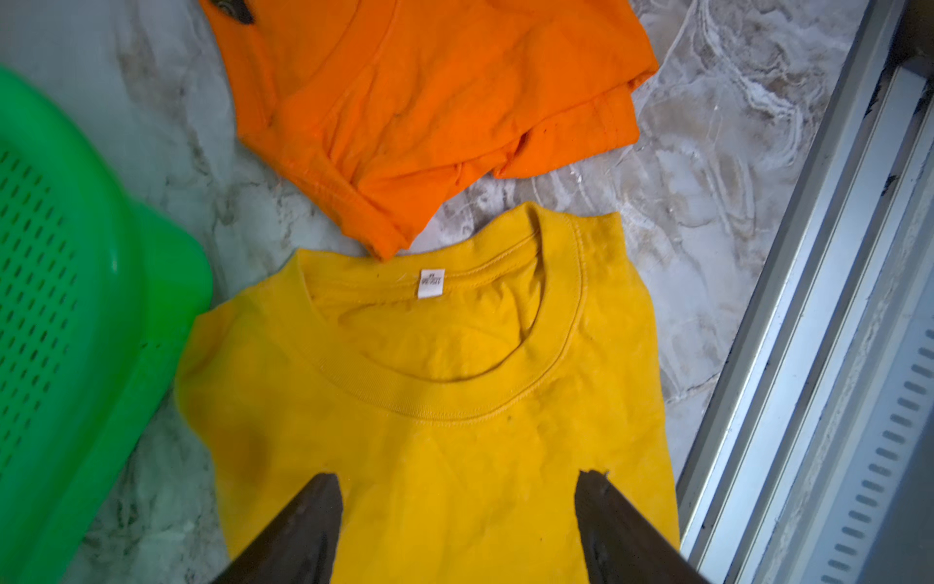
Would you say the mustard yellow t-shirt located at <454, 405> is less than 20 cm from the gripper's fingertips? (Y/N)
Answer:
Y
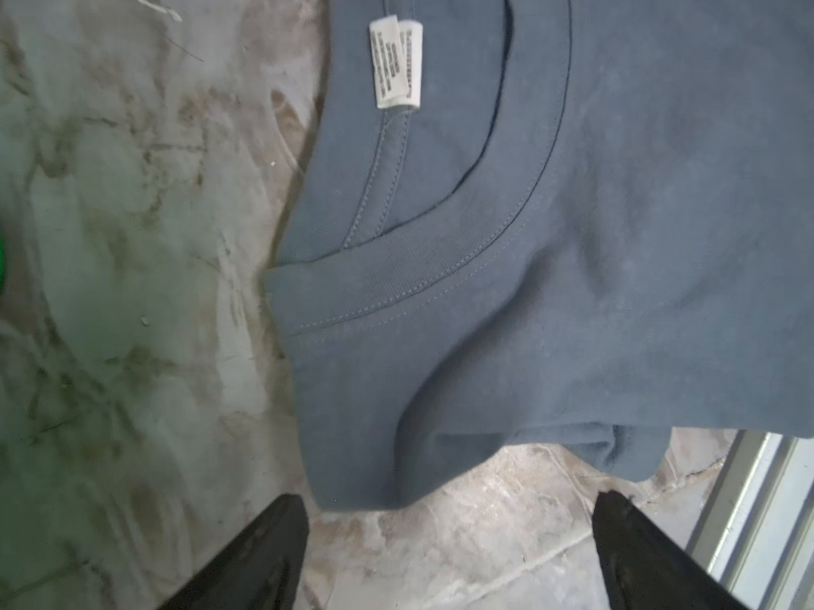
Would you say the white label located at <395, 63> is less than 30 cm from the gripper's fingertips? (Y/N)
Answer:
Y
